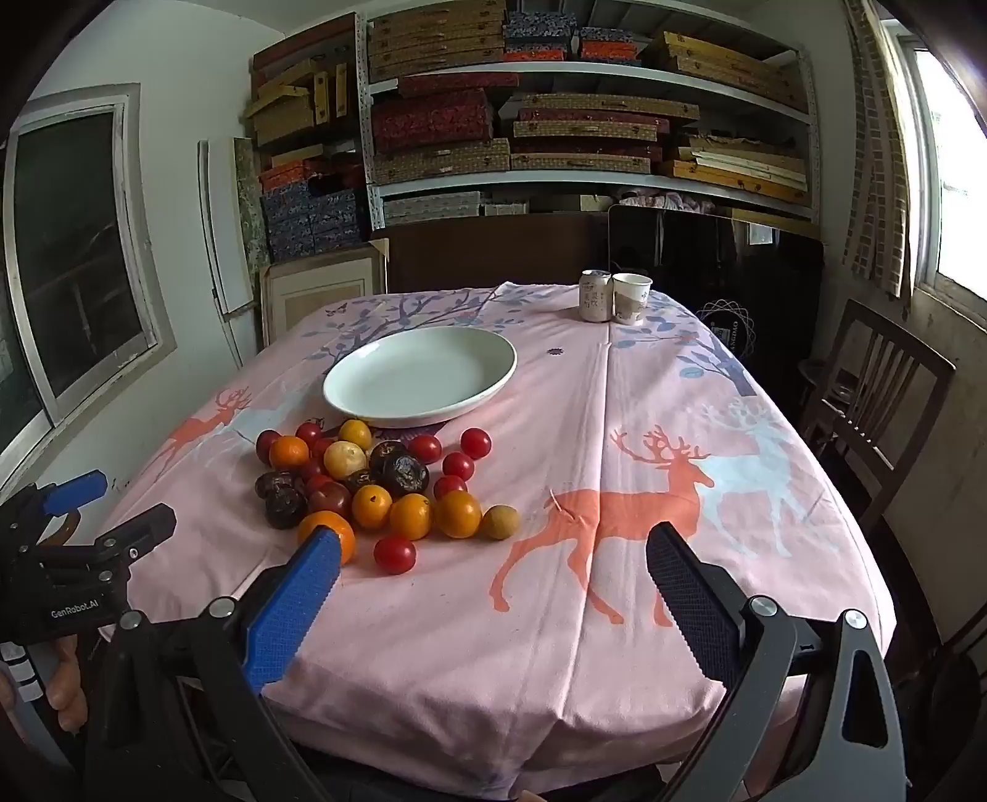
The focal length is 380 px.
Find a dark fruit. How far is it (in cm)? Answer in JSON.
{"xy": [285, 508], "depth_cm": 30.1}
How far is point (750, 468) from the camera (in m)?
0.32
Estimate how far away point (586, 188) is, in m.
1.30
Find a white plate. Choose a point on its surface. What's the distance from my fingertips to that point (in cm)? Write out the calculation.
Where the fingertips would meet: at (499, 525), depth: about 12.9 cm
White plate: at (419, 377), depth: about 52.4 cm
Ahead = object depth - fingertip depth = 52.4 - 12.9 = 39.5 cm
Right of the fingertips: about -10.9 cm
Down from the fingertips: about -9.7 cm
Distance = sqrt(ahead^2 + right^2 + down^2) = sqrt(39.5^2 + (-10.9)^2 + (-9.7)^2) = 42.1 cm
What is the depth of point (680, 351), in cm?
52.7
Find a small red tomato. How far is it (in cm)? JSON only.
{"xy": [395, 555], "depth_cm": 25.8}
